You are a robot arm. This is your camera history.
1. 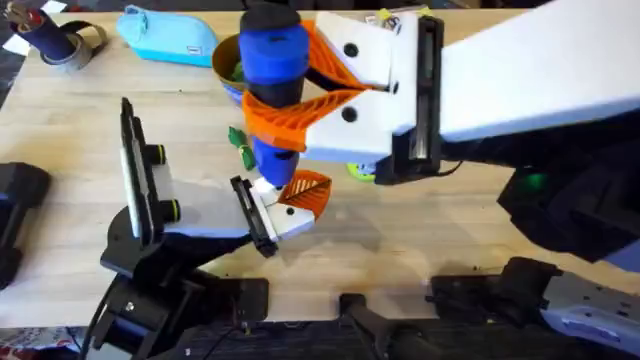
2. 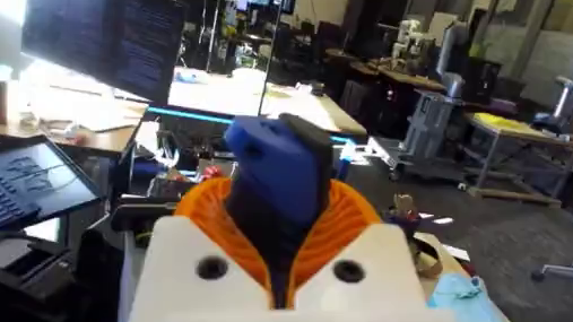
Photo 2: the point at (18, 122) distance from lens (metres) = 1.49
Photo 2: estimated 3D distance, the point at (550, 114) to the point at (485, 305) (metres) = 5.29
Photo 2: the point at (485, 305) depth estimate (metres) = 0.69
